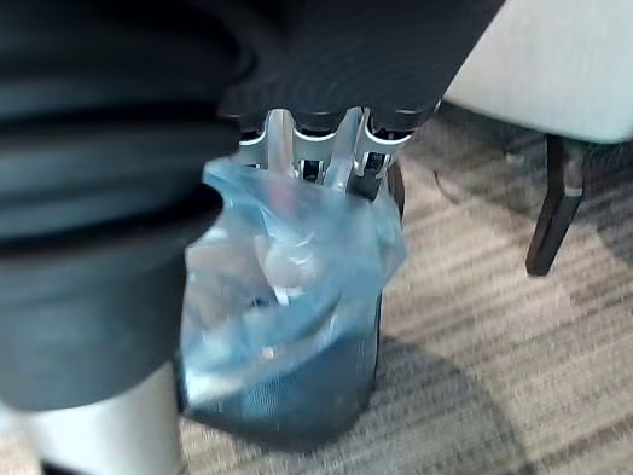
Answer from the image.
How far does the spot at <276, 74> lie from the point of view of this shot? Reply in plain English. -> Depth: 6.6 centimeters.
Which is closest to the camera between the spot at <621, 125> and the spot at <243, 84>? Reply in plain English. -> The spot at <243, 84> is the nearer one.
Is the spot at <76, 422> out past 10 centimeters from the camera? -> no
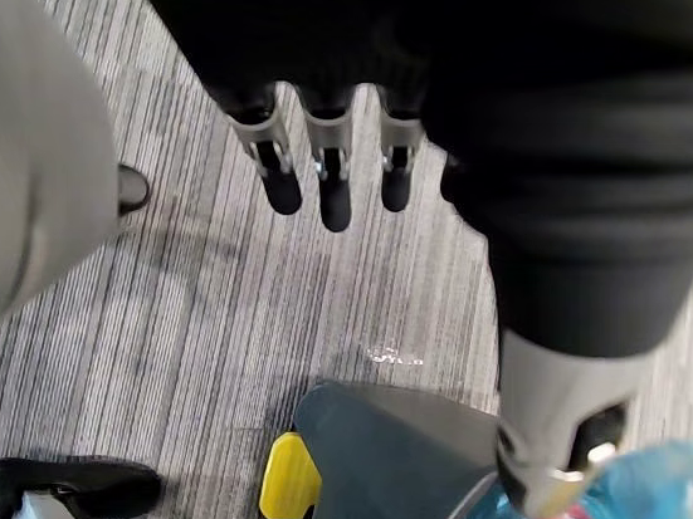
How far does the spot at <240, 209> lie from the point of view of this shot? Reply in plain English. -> Depth: 55.1 centimeters.
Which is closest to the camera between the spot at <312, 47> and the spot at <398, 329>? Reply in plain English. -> The spot at <312, 47> is the nearer one.
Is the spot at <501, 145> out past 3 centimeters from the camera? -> yes
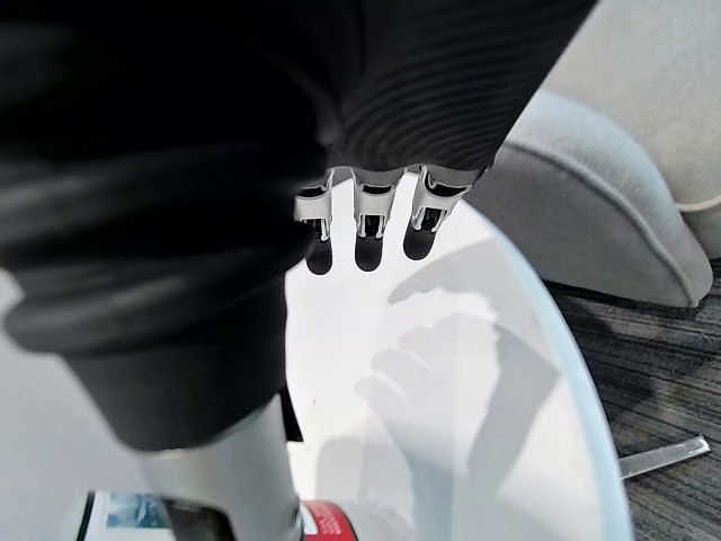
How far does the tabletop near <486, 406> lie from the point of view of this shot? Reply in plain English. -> Depth: 14.5 centimeters.
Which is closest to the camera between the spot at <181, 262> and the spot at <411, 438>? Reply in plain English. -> The spot at <181, 262> is the nearer one.
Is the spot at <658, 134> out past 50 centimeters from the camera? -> no
